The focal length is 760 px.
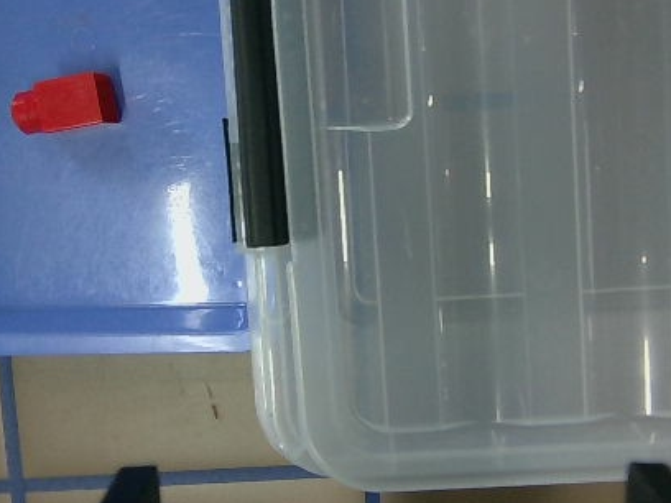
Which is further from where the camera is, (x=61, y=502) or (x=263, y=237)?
(x=61, y=502)

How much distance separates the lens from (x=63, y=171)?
48.7cm

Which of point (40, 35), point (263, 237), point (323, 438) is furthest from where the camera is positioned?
point (40, 35)

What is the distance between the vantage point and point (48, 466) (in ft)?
1.714

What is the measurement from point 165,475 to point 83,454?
5.7 cm

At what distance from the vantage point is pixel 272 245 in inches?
12.17

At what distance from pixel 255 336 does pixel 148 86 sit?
0.732ft

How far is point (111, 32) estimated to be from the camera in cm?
47.1

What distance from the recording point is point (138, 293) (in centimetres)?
49.9

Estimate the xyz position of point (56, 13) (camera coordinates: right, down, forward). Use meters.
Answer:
(-0.176, -0.150, 0.470)

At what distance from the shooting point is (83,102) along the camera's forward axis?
1.478 ft

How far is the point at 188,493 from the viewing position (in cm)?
52.3

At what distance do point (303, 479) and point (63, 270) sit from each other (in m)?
0.209

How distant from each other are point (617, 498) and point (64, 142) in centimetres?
42.9

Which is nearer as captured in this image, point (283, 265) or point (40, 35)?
point (283, 265)

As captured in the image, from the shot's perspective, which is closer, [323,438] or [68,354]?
[323,438]

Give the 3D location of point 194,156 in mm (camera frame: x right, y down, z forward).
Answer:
(-90, -60, 483)

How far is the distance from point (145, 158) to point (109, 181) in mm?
28

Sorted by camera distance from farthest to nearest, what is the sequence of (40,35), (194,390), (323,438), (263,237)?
(194,390)
(40,35)
(323,438)
(263,237)

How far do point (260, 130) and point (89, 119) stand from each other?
0.189 m

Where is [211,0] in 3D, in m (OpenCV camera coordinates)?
(-0.078, -0.157, 0.465)

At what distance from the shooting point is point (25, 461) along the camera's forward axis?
1.713 feet

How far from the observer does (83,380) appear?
1.677 feet
